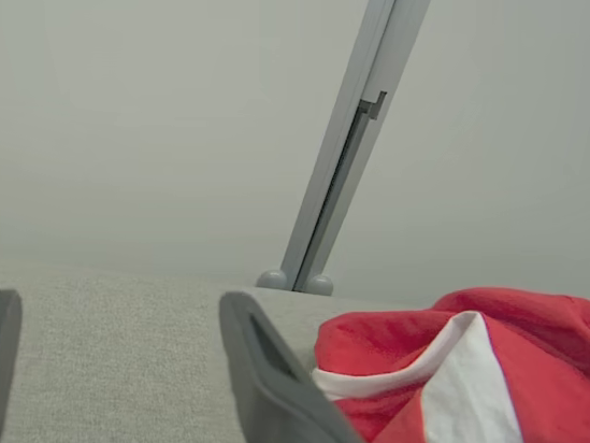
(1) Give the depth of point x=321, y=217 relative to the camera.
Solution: 77.9 cm.
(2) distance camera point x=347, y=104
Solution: 70.8 cm.
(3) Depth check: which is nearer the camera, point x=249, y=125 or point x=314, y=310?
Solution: Point x=314, y=310.
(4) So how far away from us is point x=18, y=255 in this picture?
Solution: 66.2 cm.
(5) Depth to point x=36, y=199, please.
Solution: 64.0 cm.
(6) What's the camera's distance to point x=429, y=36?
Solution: 70.0 cm.
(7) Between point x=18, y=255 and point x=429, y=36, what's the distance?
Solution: 58.5 cm.
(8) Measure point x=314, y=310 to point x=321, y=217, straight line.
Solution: 33.4 cm.
